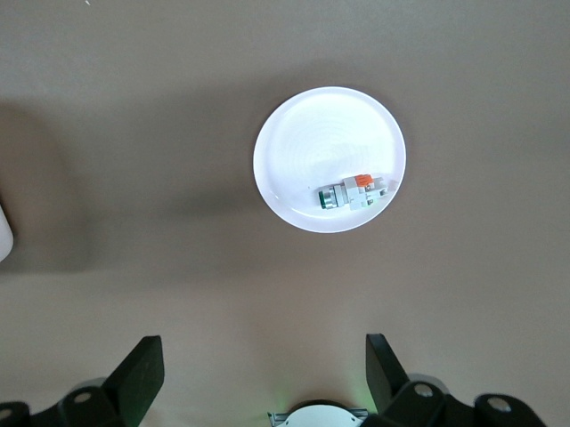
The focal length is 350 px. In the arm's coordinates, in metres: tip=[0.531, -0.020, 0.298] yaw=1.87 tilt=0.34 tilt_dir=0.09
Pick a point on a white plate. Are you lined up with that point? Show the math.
White plate: pixel (327, 135)
Going straight down, the gripper lands at: (293, 161)
Offset right in the image ≈ 0.041 m
Offset up in the image ≈ 0.032 m
Image right, in the arm's axes = (cos(yaw), sin(yaw)) = (cos(1.87), sin(1.87)) = (-0.295, 0.956)
Image up, in the arm's axes = (-sin(yaw), cos(yaw)) = (-0.956, -0.295)
Move = offset right · image right + offset up · image up = 0.041 · (-0.295, 0.956) + 0.032 · (-0.956, -0.295) = (-0.043, 0.030) m
Goal = tip + move = (0.531, -0.020) + (-0.043, 0.030) = (0.488, 0.010) m
Length of the move = √((-0.043)² + 0.030²) = 0.052 m
Lined up (within 0.02 m)? 0.052 ≥ 0.02, so no
